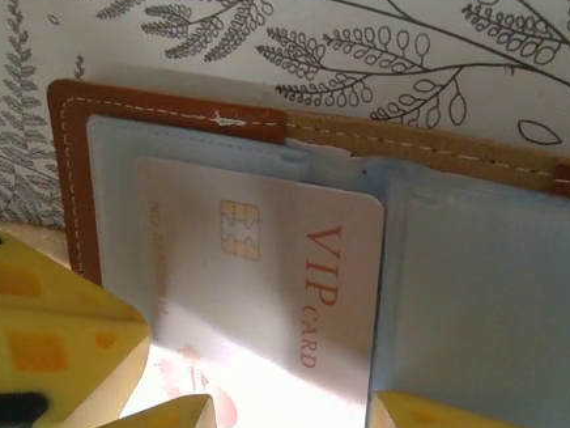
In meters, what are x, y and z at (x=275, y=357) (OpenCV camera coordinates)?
(-0.002, 0.029, 0.104)

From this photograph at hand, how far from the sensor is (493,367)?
0.281ft

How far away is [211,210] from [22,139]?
64 millimetres

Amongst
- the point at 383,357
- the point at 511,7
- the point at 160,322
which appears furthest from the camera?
the point at 160,322

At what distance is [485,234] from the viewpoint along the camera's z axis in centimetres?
8.0

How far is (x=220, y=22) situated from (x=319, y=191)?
0.122ft

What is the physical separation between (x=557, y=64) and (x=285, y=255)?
54mm

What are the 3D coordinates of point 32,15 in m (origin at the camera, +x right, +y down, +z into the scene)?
(-0.058, -0.045, 0.116)

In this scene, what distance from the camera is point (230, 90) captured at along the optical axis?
9.9 cm

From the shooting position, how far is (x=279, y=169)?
3.62 inches

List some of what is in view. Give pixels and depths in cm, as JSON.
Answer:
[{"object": "credit card", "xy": [258, 285], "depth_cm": 10.1}, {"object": "card holder", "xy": [72, 169], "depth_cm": 11.6}]

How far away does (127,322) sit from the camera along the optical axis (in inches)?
4.21

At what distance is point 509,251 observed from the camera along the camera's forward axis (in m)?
0.080

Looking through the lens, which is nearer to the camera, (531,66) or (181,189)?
(531,66)

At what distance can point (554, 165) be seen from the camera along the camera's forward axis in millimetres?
76

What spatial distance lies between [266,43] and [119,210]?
4.9 cm

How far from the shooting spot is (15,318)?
0.088 metres

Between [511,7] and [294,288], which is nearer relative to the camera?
[511,7]
